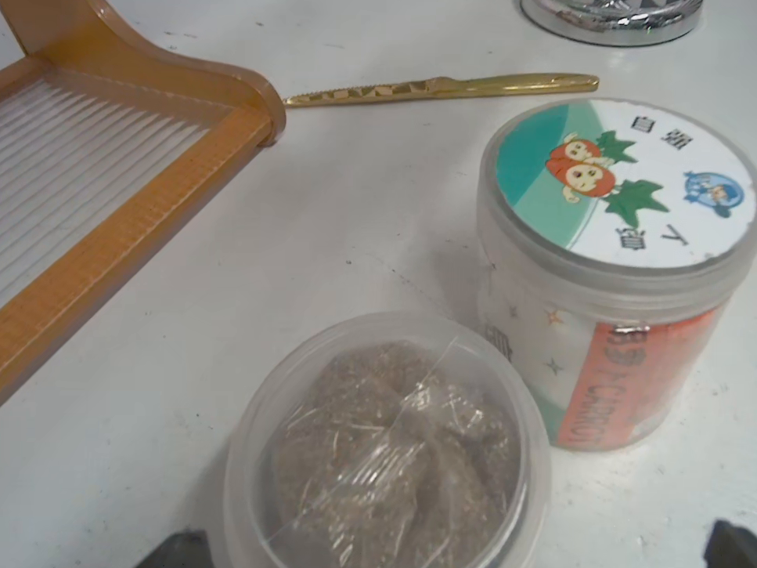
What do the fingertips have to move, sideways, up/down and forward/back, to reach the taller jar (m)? Estimate: 0.052 m to the right, 0.020 m up and 0.058 m forward.
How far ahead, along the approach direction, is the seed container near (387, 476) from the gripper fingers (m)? 0.023 m from the fingertips.
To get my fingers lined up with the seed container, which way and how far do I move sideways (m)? 0.008 m to the left to line up with the seed container.
